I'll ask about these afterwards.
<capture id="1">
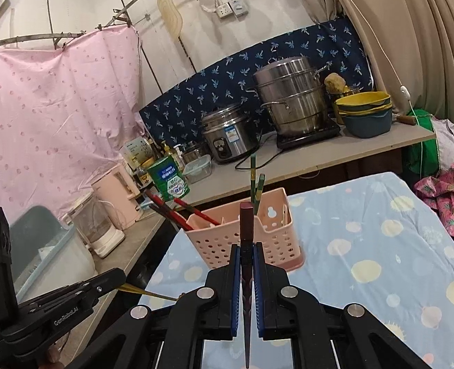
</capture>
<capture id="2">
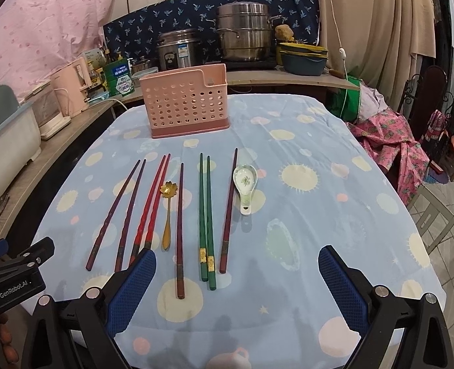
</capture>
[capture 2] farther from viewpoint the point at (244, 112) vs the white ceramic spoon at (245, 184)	the point at (244, 112)
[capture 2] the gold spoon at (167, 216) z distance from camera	27.8 centimetres
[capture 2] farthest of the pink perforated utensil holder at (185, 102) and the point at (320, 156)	the pink perforated utensil holder at (185, 102)
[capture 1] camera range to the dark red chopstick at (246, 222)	10.5 centimetres
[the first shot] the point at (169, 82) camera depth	130.7 centimetres
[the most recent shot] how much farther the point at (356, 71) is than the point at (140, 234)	74.4 centimetres
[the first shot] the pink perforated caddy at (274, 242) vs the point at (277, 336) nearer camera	the point at (277, 336)
